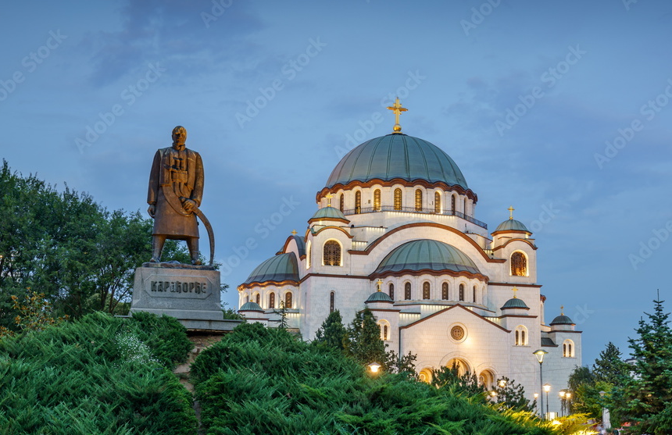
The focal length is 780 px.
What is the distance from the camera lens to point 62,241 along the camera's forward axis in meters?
30.2

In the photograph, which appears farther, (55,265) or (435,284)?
(435,284)

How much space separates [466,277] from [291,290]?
12094 mm

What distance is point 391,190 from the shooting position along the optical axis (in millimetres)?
51436

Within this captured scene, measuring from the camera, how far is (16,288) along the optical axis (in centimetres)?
2665

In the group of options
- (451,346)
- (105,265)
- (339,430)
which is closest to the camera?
(339,430)

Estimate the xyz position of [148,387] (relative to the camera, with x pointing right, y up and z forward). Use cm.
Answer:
(-251, -229, 1041)

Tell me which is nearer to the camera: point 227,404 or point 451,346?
point 227,404

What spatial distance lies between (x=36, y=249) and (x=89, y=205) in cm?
415

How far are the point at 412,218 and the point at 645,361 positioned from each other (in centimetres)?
3549

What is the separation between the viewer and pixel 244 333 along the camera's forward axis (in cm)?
1373

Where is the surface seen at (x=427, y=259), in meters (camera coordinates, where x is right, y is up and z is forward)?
(5.49, -2.52, 46.63)

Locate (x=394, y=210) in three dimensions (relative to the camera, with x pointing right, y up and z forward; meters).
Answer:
(3.81, 0.46, 51.04)

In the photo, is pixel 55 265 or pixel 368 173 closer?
pixel 55 265

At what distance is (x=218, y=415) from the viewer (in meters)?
10.6

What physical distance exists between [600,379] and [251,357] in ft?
79.0

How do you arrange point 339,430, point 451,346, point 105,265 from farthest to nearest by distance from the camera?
point 451,346, point 105,265, point 339,430

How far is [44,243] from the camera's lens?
27.9m

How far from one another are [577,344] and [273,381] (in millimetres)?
44652

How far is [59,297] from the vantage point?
29.1 meters

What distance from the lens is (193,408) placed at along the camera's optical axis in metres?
11.2

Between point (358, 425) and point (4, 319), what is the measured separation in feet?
69.1

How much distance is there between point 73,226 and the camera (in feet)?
98.1
